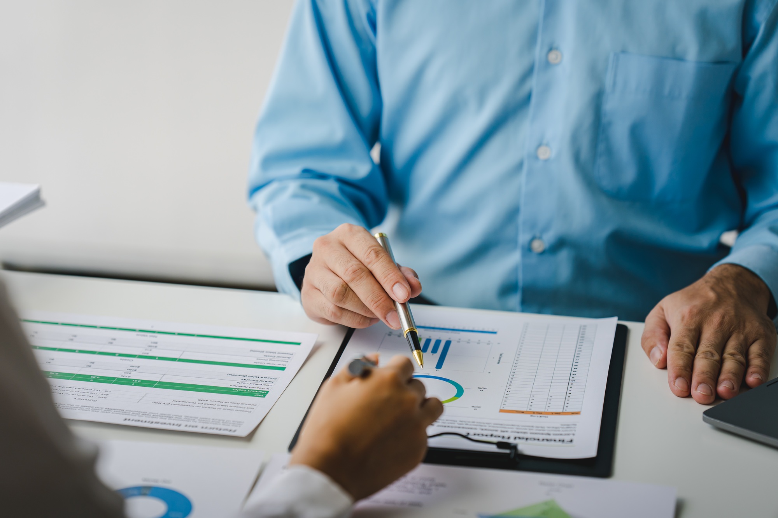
<question>What's the minimum gripper opening that fits around the silver and black pen at (403, 311)? Give it in cm. No need to be exact.</question>
<answer>1 centimetre</answer>
<question>Tell me: the silver and black pen at (403, 311) or the clipboard clip at (496, 443), which is nearer the camera?
A: the clipboard clip
B: the silver and black pen</question>
<answer>A</answer>
